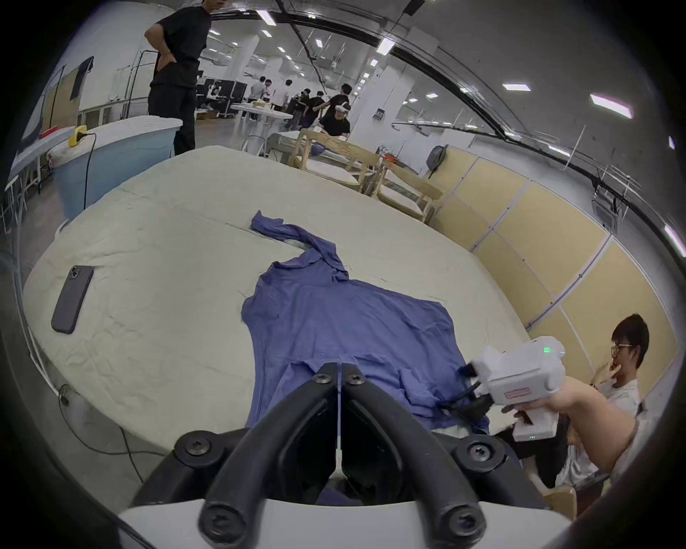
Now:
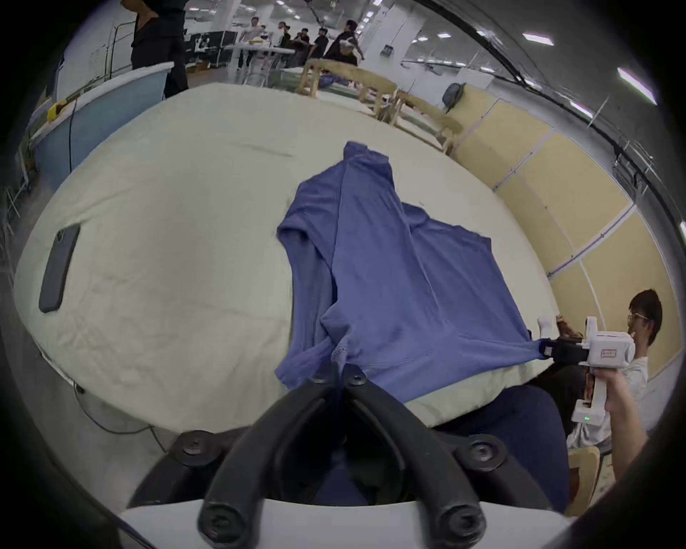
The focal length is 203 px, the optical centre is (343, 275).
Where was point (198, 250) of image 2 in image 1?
[192, 317]
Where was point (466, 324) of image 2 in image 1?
[412, 388]
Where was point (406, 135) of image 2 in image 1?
[386, 207]
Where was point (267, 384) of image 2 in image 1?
[235, 422]
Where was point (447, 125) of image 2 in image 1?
[426, 193]
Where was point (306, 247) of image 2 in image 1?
[273, 324]
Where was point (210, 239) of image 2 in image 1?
[201, 309]
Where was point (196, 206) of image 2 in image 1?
[192, 279]
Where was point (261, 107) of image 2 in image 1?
[254, 181]
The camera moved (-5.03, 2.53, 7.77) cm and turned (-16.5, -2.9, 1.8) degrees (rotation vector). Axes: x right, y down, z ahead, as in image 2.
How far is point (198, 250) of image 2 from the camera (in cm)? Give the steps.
Same point in image 1: (192, 317)
Lens distortion: too large to triangulate
Depth ≈ 20.7 cm
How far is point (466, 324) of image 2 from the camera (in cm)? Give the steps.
Same point in image 1: (412, 388)
Lens distortion: too large to triangulate
Depth ≈ 28.8 cm
